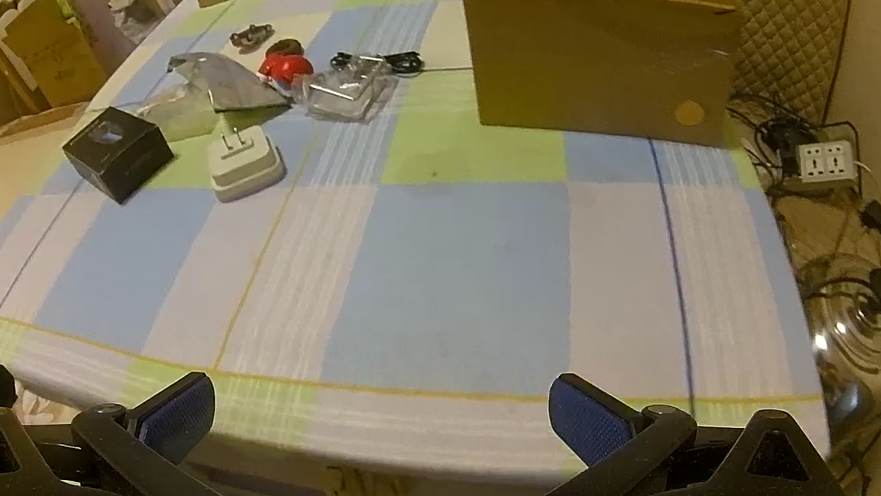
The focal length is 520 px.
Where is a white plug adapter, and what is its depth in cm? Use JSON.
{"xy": [244, 162], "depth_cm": 42.0}
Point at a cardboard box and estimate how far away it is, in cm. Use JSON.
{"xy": [606, 23], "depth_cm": 31.8}
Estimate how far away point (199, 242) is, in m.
0.41
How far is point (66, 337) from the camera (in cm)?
36.9
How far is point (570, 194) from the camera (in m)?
0.36
